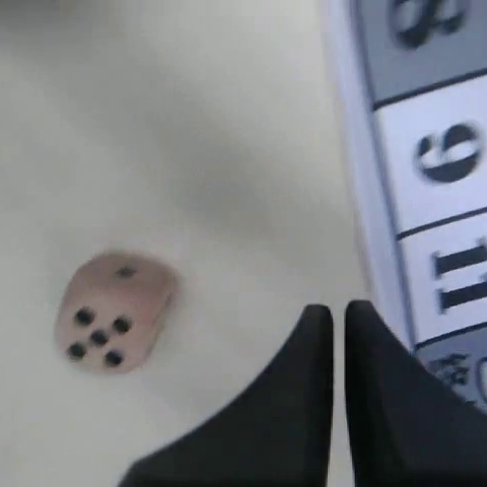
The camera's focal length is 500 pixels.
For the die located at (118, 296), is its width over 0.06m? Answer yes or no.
No
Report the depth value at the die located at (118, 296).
Relative to the camera, the die located at (118, 296) sits at a depth of 0.158m.
